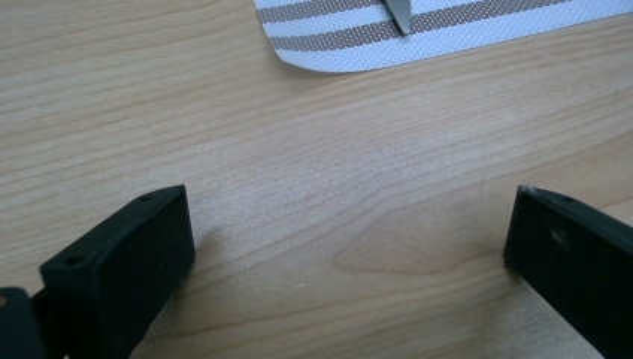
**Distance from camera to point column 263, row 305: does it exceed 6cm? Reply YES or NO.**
YES

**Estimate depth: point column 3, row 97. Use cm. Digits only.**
12.3

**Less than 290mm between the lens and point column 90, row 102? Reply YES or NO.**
YES

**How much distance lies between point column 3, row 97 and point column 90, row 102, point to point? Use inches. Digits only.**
1.3

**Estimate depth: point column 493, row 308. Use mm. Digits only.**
92

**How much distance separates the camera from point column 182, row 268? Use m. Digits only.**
0.084

